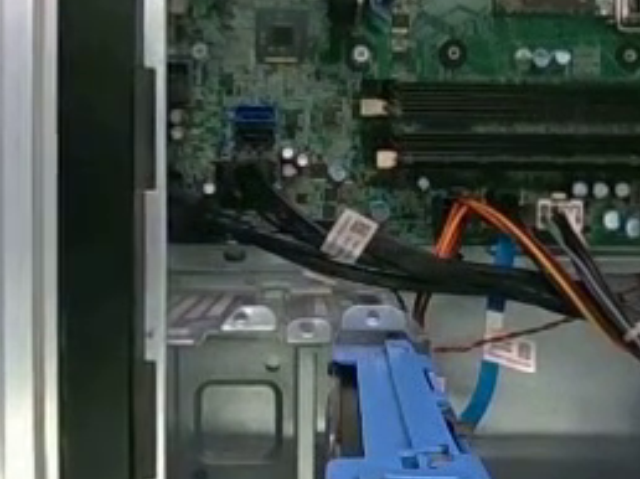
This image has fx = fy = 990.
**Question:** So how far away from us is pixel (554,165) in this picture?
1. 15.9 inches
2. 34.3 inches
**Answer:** 1.

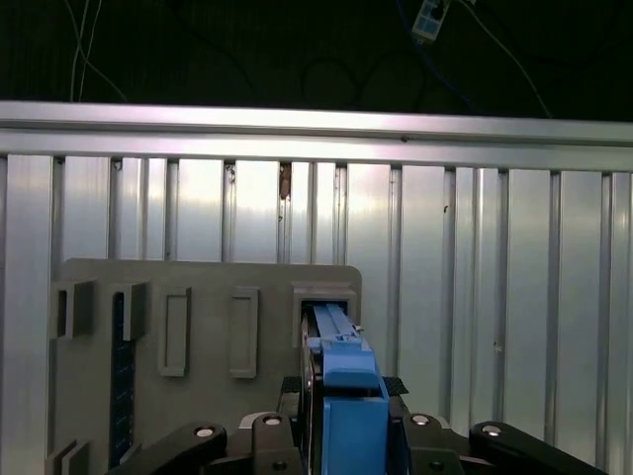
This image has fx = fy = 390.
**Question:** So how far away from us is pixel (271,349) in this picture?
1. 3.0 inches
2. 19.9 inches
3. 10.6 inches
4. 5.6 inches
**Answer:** 3.

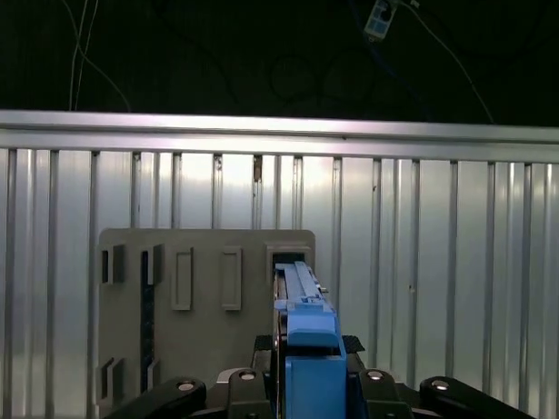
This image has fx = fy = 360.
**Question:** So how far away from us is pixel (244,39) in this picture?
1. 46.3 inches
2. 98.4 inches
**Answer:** 1.

